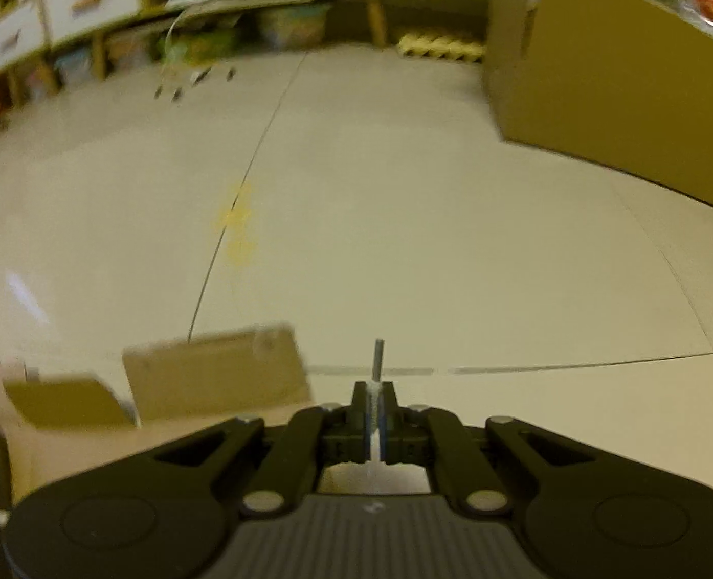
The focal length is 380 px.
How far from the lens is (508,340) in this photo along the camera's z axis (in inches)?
12.78

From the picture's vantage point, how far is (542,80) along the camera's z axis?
475mm

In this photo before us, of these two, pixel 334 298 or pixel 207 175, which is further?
pixel 207 175

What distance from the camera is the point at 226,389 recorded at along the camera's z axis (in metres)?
0.27

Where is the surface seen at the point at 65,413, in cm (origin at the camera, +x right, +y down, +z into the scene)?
(-24.6, 10.1, 23.9)

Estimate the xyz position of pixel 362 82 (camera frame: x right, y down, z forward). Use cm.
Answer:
(0.9, -44.4, 73.2)

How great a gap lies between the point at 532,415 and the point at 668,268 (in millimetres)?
339

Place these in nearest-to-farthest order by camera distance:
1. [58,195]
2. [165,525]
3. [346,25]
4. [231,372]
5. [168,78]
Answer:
[165,525] < [231,372] < [58,195] < [168,78] < [346,25]

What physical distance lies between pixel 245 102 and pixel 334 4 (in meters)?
0.55

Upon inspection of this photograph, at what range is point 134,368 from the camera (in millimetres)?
250

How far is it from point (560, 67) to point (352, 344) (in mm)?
511

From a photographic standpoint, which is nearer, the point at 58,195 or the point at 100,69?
the point at 58,195

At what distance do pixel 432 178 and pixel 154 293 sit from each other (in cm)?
37.0

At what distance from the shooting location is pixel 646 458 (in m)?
0.24

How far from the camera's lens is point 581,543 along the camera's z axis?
0.04 meters

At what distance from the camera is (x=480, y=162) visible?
0.52 meters

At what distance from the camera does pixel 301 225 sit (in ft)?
1.38

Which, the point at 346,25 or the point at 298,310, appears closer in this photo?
the point at 298,310

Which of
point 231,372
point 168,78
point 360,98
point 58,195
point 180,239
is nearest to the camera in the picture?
point 231,372

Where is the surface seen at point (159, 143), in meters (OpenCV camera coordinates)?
(-0.344, -0.254, 0.565)

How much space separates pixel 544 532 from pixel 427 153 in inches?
21.54

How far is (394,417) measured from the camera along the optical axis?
98 millimetres

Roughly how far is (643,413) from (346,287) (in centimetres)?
31.4
